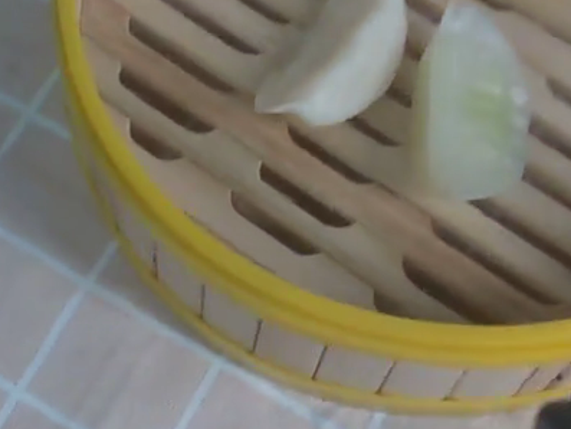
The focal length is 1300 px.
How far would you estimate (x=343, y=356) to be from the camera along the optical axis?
1.164 ft

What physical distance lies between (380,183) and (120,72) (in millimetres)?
82

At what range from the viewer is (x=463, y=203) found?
374 mm

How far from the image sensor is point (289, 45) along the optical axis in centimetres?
39.2

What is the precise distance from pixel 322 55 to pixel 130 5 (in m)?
0.06

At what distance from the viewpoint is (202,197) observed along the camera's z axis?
0.37 m

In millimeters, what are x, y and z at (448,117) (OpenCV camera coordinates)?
(45, -27, 374)

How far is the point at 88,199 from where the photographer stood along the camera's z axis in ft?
1.35

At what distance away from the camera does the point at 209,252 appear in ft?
1.11

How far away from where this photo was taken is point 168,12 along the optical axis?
393 millimetres

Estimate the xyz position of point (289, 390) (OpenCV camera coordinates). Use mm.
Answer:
(1, 52, 394)

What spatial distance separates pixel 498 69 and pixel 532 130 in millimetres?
22

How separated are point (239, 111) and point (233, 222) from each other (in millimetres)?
35

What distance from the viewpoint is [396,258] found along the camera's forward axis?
0.37 meters

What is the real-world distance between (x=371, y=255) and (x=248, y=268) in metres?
0.04

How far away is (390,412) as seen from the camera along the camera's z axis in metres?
0.39

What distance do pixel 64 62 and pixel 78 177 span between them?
0.07 m

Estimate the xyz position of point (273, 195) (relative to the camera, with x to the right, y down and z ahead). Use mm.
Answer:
(-3, -6, 374)
